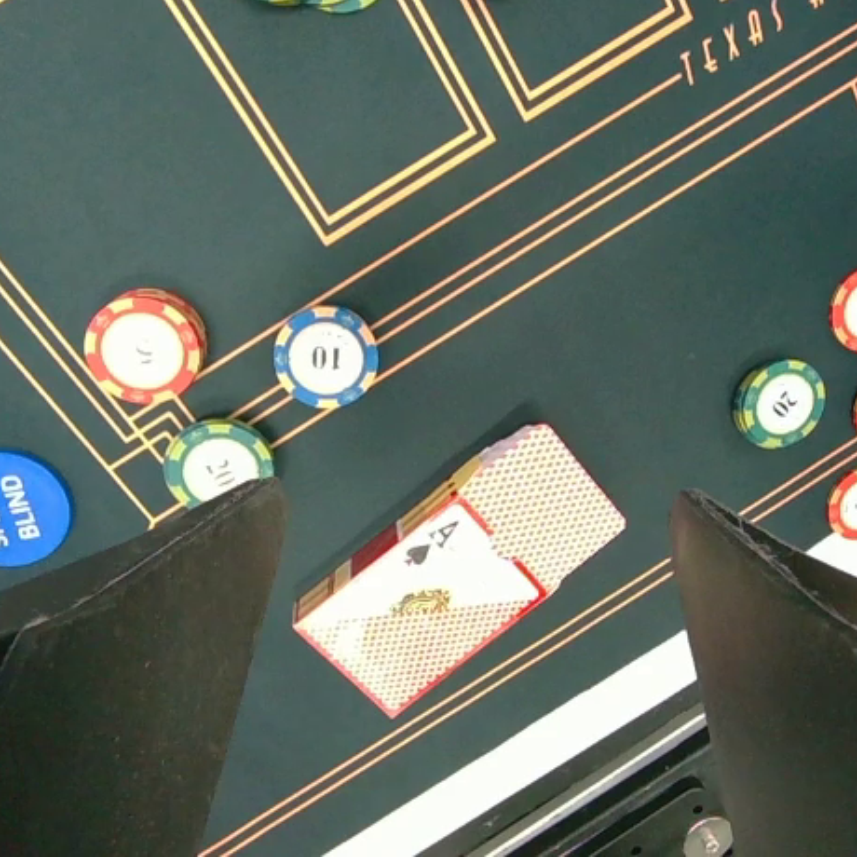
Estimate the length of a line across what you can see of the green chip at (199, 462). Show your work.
Actual span: about 4.2 cm
Endpoints: (163, 477), (264, 437)
Span in pixels = sqrt((264 - 163)^2 + (477 - 437)^2) = 109 px
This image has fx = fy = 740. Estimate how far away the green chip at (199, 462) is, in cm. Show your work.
Depth = focal length * actual span / span in pixels = 740 * 4.2 / 109 = 28.5 cm
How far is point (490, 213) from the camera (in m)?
0.294
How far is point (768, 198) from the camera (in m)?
0.314
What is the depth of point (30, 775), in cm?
7.2
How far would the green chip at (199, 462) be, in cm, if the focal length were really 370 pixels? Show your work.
Depth = focal length * actual span / span in pixels = 370 * 4.2 / 109 = 14.3 cm
